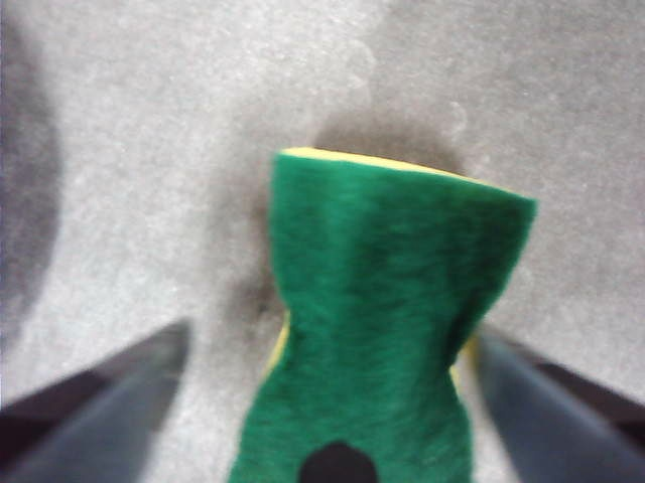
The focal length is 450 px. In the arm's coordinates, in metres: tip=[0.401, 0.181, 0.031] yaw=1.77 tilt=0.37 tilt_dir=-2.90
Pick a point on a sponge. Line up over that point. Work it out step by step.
Sponge: pixel (395, 254)
Spot straight below the gripper: (330, 327)
Error right in the image: about 0.017 m
Error up in the image: about 0.022 m
Image right, in the arm's axes = (cos(yaw), sin(yaw)) = (cos(1.77), sin(1.77)) = (-0.198, 0.980)
Image up, in the arm's axes = (-sin(yaw), cos(yaw)) = (-0.980, -0.198)
Move = error right * image right + error up * image up = 0.017 * (-0.198, 0.980) + 0.022 * (-0.980, -0.198) = (-0.025, 0.012) m
Target = tip + move = (0.401, 0.181) + (-0.025, 0.012) = (0.376, 0.193) m
Distance to move = sqrt((-0.025)^2 + 0.012^2) = 0.028 m
Already lined up (within 0.02 m)? 0.028 >= 0.02, so no
